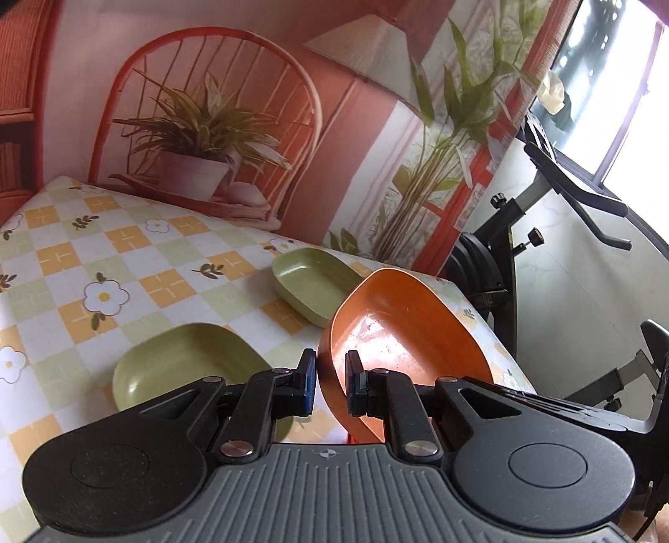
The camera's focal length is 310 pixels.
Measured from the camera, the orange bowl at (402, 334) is twenty-two centimetres away.
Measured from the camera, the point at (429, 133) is sixty-one centimetres away.
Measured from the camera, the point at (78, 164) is forty-one centimetres away.
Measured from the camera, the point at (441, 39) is forty-five centimetres away.
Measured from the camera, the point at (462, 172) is seventy-one centimetres away.
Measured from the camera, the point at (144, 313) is thirty centimetres away.
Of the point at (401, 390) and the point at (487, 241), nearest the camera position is the point at (401, 390).
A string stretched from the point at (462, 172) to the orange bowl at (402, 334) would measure sixty-five centimetres.
